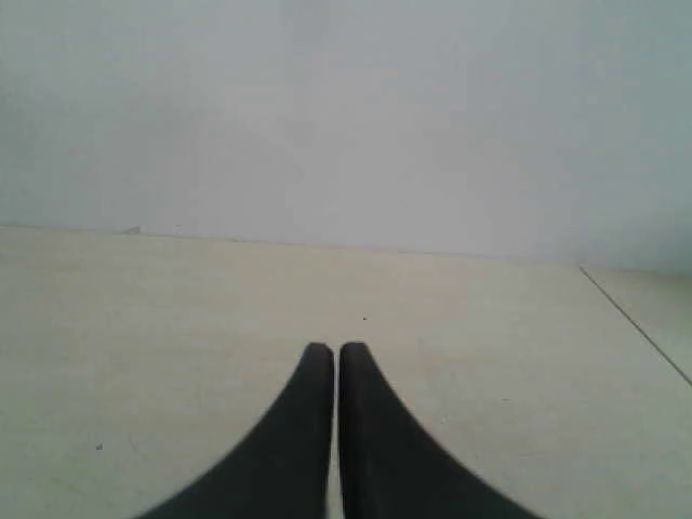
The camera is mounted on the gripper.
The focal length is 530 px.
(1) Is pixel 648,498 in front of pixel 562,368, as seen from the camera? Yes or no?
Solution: Yes
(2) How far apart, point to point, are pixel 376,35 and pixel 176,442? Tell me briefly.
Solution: They're about 45.0 cm apart.
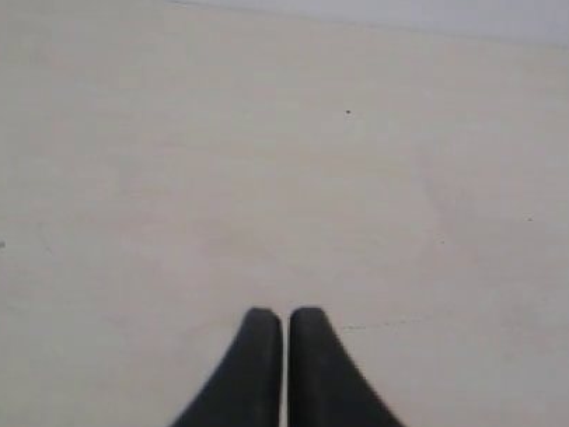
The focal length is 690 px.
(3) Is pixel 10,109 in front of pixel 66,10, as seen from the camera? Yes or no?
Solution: Yes
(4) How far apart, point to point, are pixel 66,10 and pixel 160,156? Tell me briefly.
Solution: They're about 24.8 cm apart.
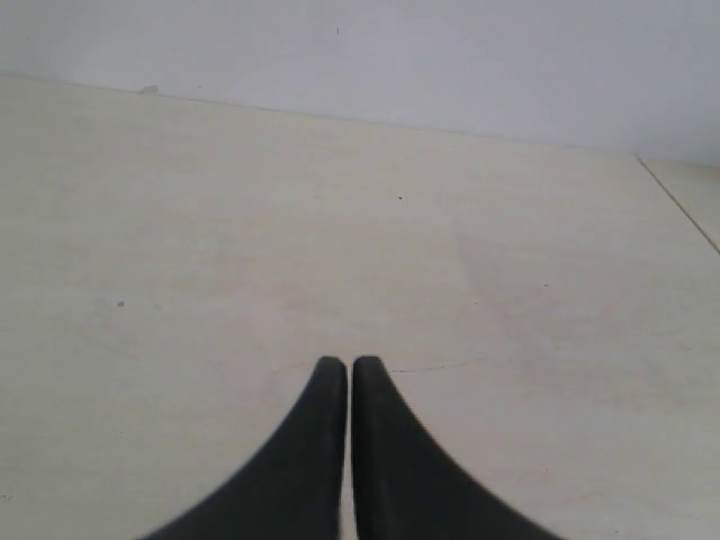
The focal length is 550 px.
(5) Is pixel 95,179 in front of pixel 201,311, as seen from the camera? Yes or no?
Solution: No
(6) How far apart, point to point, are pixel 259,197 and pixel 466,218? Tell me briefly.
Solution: They're about 19.0 cm apart.
